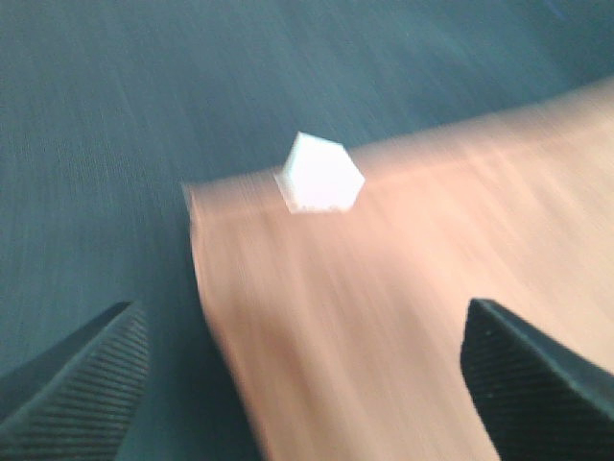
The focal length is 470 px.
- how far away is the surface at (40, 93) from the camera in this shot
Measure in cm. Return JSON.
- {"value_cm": 28.9}
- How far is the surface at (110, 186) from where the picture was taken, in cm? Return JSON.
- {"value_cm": 28.1}
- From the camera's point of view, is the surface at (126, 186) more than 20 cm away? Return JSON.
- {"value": true}
